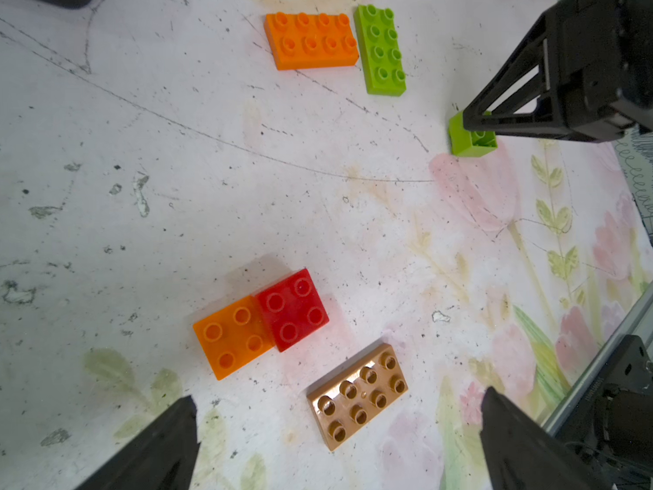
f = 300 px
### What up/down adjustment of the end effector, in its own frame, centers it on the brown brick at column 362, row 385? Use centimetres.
down by 7.4 centimetres

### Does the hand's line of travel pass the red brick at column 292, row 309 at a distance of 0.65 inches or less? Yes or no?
no

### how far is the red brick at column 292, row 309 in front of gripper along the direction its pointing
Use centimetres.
6.6 centimetres

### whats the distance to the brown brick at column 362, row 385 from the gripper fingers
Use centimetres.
10.4 centimetres

